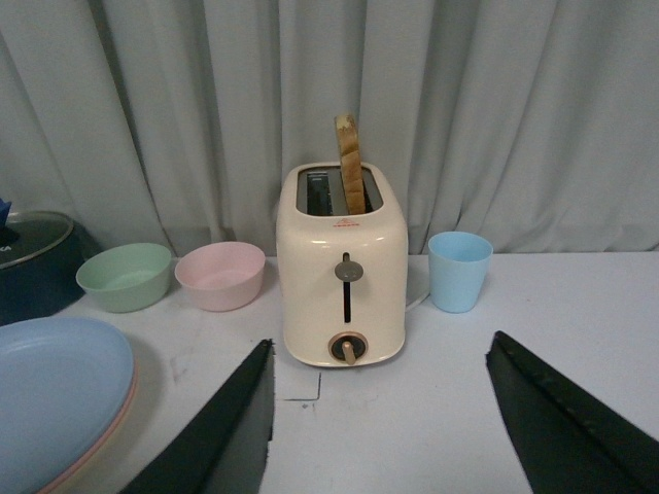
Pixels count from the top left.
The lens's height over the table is 321 mm.
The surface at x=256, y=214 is 88 mm above the table.
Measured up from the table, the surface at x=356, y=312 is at 84 mm.
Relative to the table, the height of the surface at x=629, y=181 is 129 mm.
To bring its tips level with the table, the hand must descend 253 mm.
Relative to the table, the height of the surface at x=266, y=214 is 88 mm.
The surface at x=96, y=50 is 304 mm above the table.
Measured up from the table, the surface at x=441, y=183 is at 131 mm.
